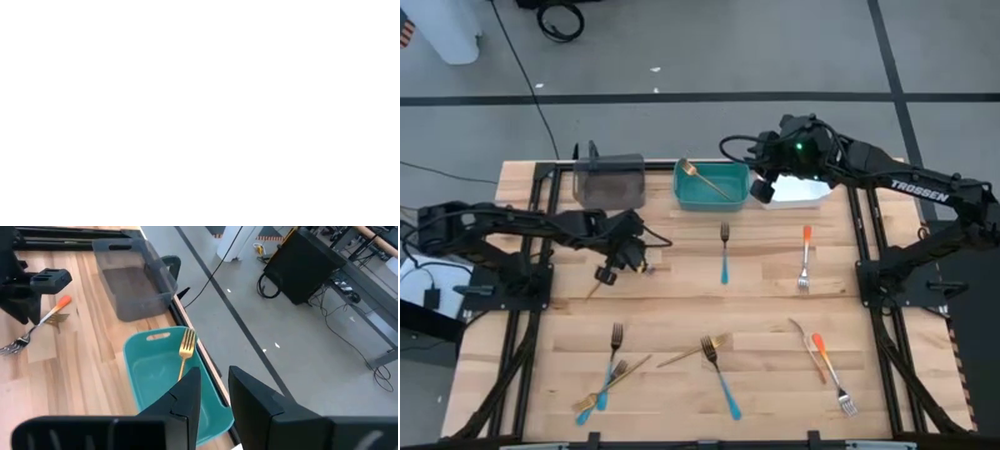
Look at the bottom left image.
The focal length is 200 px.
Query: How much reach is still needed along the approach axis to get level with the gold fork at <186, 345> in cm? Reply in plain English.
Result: Measured along the approach axis, the fingertips are short of the gold fork at <186, 345> by 27.0 centimeters.
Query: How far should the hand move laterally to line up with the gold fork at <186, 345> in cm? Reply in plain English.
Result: Seen from the wrist camera, the gold fork at <186, 345> is offset from the fingertips by 3.3 centimeters to the left.
